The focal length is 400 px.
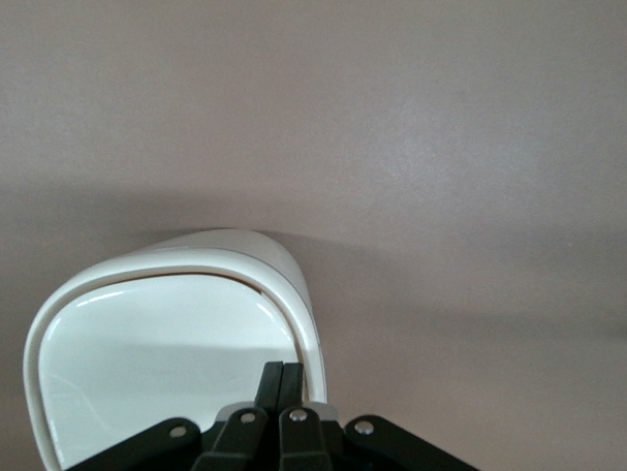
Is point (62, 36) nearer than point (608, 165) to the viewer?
Yes

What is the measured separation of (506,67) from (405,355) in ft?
0.730

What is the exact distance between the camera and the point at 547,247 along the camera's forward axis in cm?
29.9

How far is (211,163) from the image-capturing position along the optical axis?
0.915 ft

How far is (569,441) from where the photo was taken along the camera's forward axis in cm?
32.7

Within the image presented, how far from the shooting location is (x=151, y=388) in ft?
0.550

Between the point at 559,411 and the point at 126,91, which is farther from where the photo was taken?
the point at 559,411

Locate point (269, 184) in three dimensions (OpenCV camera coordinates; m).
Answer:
(-0.032, -0.036, 0.283)

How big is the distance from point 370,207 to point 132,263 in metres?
0.176

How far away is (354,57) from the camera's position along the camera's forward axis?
0.890 feet

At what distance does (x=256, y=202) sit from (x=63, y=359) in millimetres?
157

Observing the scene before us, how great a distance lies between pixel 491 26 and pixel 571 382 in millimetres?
281

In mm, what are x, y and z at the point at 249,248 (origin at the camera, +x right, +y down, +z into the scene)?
(-36, 7, 225)

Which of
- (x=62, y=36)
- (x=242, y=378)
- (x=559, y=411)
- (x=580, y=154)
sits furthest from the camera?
(x=559, y=411)

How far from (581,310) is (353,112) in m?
0.234

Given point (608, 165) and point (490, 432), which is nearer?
point (608, 165)

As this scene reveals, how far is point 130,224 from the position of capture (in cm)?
28.3

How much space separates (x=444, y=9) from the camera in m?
0.268

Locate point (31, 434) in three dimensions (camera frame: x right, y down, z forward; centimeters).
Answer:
(-22.1, 15.6, 30.7)

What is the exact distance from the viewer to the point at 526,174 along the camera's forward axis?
0.949 ft

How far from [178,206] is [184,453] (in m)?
0.211

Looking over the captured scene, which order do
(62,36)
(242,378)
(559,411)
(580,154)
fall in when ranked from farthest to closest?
(559,411) → (580,154) → (62,36) → (242,378)

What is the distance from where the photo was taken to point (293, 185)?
284 mm
